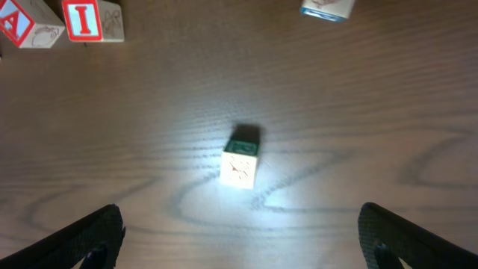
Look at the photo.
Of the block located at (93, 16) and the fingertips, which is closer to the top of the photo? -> the block located at (93, 16)
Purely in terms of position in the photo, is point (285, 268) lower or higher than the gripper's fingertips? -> lower
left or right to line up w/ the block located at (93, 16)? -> left
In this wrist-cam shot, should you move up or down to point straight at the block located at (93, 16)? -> up
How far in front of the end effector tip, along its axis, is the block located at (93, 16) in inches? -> ~5.1 in
